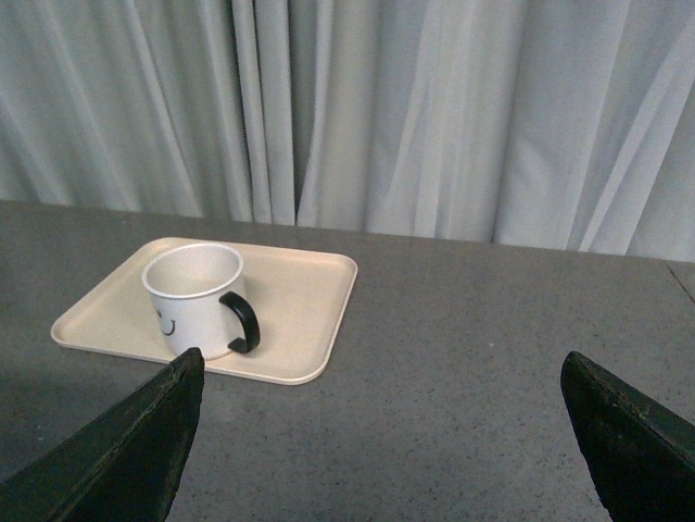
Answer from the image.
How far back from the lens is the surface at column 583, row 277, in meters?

0.553 meters or so.

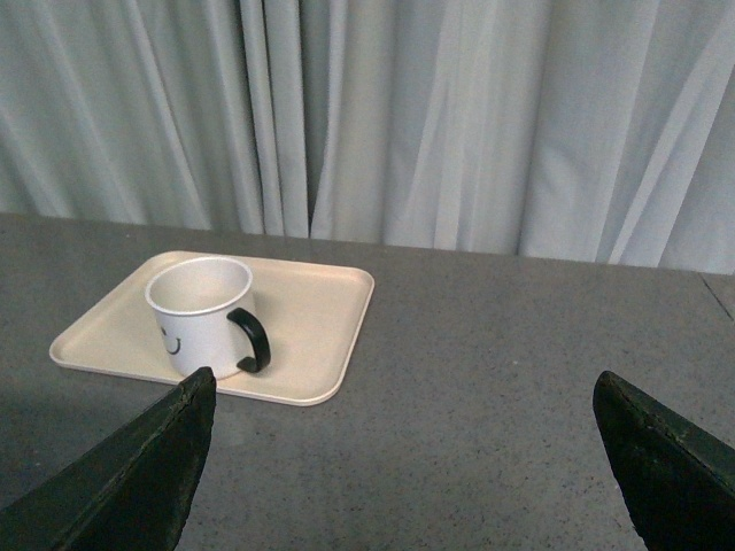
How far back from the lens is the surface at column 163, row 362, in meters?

0.459 meters or so.

